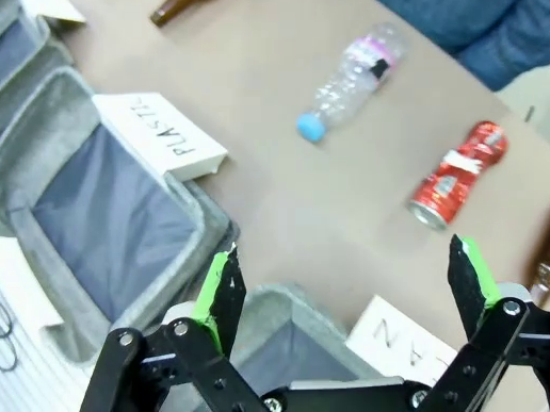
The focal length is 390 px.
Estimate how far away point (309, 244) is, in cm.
42.0
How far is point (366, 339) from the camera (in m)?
0.310
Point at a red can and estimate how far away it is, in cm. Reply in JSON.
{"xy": [457, 174], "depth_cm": 40.2}
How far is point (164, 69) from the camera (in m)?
0.476
